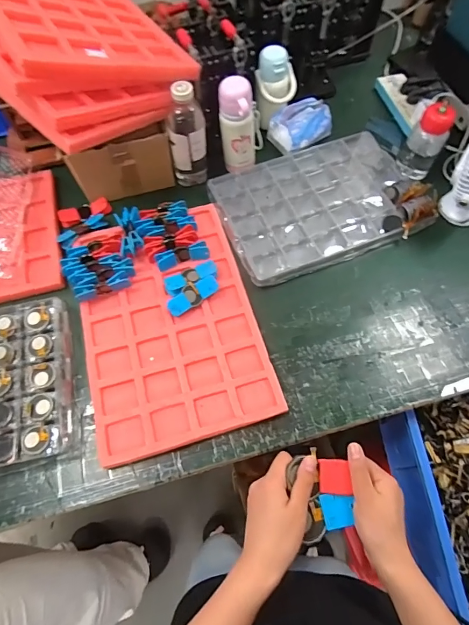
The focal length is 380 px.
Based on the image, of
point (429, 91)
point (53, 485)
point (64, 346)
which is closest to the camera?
point (53, 485)

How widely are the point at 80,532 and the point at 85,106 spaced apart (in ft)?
3.943

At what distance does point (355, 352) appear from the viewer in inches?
28.81

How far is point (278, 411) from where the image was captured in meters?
0.666

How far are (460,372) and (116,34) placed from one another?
92.2 cm

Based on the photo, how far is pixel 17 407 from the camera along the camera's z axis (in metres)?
0.667

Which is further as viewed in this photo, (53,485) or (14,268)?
(14,268)

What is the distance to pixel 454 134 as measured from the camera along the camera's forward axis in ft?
3.168

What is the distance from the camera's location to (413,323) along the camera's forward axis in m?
0.762

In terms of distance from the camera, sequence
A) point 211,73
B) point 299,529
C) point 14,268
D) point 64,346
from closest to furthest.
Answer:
point 299,529, point 64,346, point 14,268, point 211,73

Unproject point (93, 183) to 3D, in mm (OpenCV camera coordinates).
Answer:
(-319, -292, 861)

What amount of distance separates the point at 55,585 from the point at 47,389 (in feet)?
1.216

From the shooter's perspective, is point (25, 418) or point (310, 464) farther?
point (25, 418)

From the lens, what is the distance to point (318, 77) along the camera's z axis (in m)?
1.059

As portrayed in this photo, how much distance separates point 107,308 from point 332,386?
0.464 metres

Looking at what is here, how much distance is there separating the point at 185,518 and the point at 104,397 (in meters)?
0.800

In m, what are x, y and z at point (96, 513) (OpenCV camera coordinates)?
(-0.479, 0.694, 1.311)

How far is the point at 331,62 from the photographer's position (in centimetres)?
110.0

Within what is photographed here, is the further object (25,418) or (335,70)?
(335,70)

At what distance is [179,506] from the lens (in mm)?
1286

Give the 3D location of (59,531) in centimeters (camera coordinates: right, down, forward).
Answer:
(-58.2, 72.7, 126.1)

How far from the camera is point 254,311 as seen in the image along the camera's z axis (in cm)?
77.3

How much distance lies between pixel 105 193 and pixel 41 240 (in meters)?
0.179
